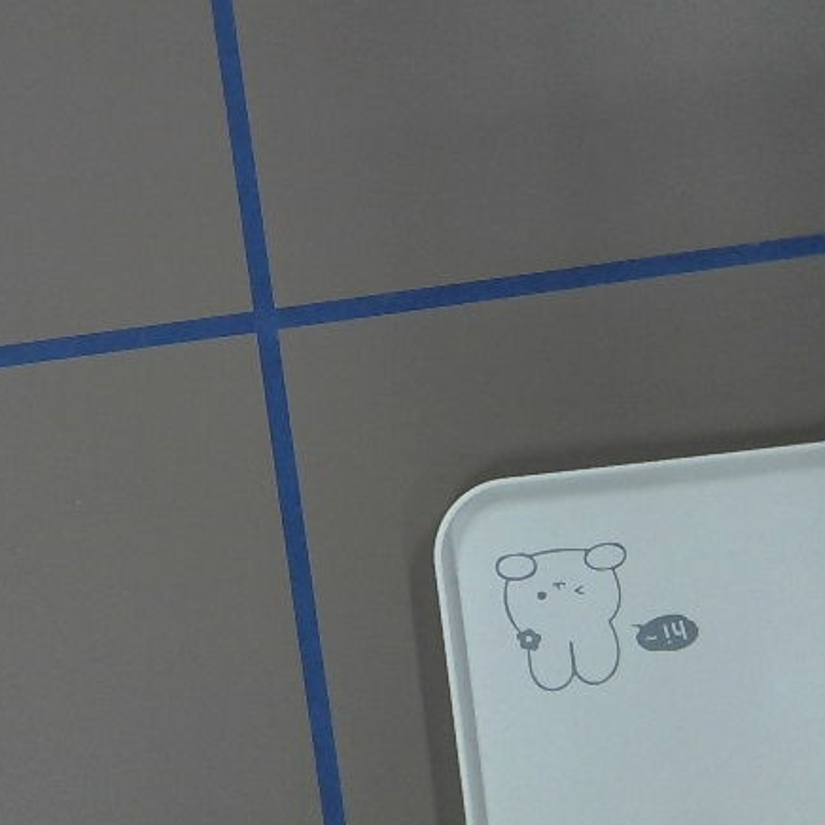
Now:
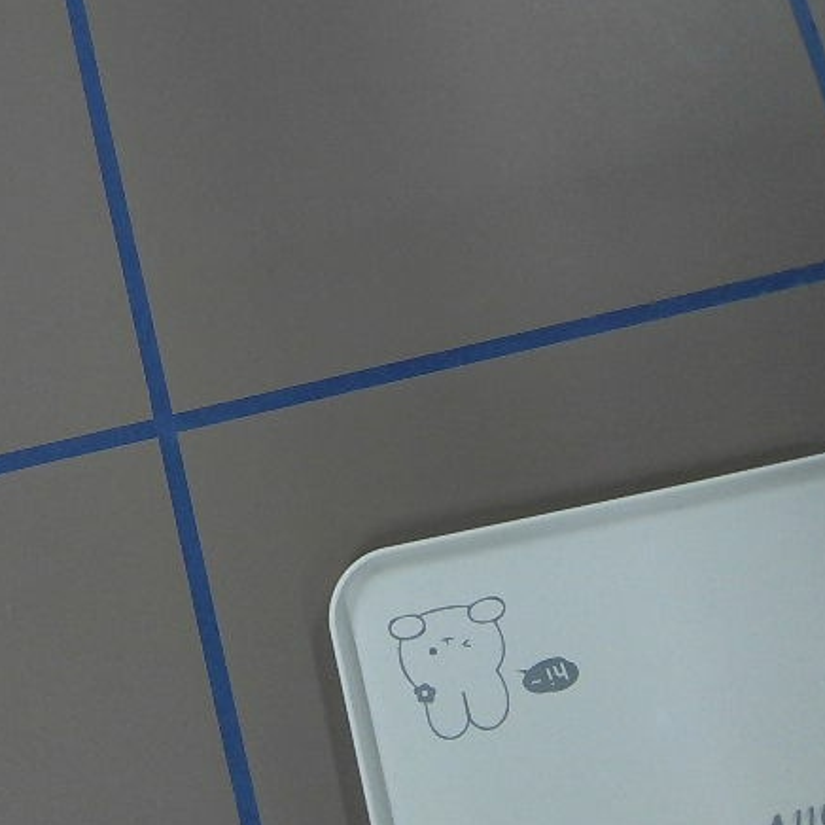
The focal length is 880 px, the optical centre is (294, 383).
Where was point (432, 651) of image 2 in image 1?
[541, 595]
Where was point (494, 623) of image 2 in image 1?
[612, 571]
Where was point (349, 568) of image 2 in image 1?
[460, 498]
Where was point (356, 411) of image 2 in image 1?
[482, 324]
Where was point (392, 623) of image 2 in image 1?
[500, 561]
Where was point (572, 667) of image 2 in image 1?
[692, 626]
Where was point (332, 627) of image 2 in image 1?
[436, 560]
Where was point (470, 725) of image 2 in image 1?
[574, 678]
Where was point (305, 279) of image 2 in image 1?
[437, 168]
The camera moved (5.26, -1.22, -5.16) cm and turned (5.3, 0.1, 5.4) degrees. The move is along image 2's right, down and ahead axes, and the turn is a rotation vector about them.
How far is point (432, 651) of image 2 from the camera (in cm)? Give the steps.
In image 1: (541, 595)
Lens distortion: small
Corrected for the turn = (541, 595) rotated by (-5.3, -0.1, -5.4) degrees = (569, 658)
Parallax in x = 569 - 432 = 137 px
Pixels from centre = 569 - 294 = 275 px
Depth = (focal length · move right - pixels from centre · move ahead) / parallax = (880 · 5.26 - 275 · (-5.16)) / 137 = (4628.8 - (-1419)) / 137 = 6047.8 / 137 = 44.1 cm
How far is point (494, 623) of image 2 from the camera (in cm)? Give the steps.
In image 1: (612, 571)
Lens distortion: small
Corrected for the turn = (612, 571) rotated by (-5.3, -0.1, -5.4) degrees = (638, 626)
Parallax in x = 638 - 494 = 144 px
Pixels from centre = 638 - 294 = 344 px
Depth = (focal length · move right - pixels from centre · move ahead) / parallax = (880 · 5.26 - 344 · (-5.16)) / 144 = (4628.8 - (-1775.04)) / 144 = 6403.84 / 144 = 44.5 cm
